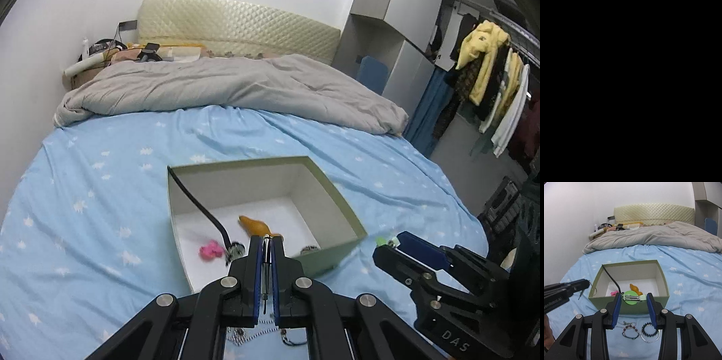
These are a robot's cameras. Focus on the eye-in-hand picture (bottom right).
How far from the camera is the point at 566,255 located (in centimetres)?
94.3

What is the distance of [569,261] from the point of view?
100.0cm

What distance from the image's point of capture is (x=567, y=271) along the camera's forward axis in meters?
0.970

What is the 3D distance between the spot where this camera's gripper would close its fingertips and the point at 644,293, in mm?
228

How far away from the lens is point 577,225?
3.453 feet

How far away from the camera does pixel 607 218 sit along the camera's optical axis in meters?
1.628

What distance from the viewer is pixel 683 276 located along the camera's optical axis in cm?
37.7

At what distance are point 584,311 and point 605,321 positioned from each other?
1.041 ft

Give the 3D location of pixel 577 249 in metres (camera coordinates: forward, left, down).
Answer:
(1.163, 0.932, -0.362)

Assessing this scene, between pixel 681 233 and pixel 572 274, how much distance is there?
3.958 ft

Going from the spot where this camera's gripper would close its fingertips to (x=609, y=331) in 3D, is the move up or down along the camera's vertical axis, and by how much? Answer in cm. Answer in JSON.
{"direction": "down", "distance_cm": 16.6}

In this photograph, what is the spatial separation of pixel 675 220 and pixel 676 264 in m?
1.458

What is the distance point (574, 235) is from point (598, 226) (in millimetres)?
815

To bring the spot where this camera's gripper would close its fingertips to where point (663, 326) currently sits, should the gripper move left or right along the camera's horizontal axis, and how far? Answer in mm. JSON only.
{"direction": "right", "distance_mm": 26}

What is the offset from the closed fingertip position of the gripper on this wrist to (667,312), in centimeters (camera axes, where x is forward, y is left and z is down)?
(-5.9, -3.3, 0.0)

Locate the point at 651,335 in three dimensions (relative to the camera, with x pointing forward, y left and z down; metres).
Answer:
(0.206, -0.059, 0.203)

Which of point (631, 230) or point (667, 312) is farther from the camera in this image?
point (631, 230)

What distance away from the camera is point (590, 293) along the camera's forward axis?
0.241 meters

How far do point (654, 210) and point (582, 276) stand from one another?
1.691 m

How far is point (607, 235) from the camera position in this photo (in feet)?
3.019

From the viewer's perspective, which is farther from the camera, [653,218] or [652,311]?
[653,218]

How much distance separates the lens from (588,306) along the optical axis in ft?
1.004

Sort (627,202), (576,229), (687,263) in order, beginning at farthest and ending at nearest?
(627,202) > (576,229) > (687,263)

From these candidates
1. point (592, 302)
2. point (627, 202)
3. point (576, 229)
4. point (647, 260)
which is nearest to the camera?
point (592, 302)

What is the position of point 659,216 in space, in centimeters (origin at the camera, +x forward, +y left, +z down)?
(137.9, -53.1, -111.0)

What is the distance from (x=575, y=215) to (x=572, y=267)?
1052mm

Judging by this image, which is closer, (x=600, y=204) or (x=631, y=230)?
(x=631, y=230)
